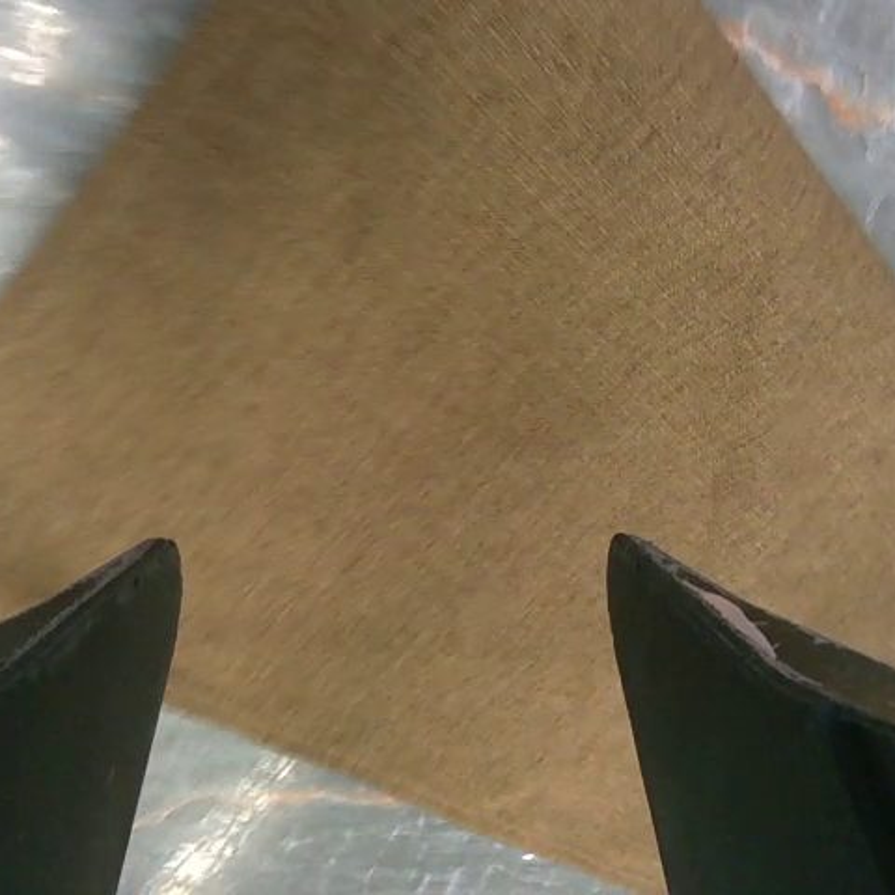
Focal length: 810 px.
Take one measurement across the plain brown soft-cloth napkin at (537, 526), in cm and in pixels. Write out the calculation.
Physical span: about 26.3 cm
Endpoints: (425, 801), (732, 51)
Apparent span = sqrt((732 - 425)^2 + (801 - 51)^2) = 810 px
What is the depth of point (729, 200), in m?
0.219
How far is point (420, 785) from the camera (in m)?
0.299
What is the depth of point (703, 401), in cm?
24.9
